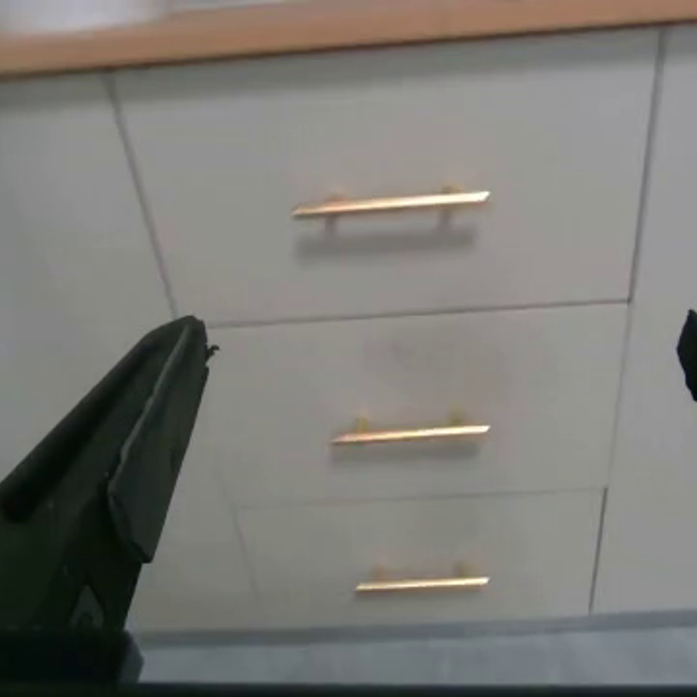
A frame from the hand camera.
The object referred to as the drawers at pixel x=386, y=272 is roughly 0.416 m long.
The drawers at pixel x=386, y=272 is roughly 0.222 m across.
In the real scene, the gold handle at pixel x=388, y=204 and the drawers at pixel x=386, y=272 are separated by 0.075 m, point to point.
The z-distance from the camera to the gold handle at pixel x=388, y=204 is 0.531 m.
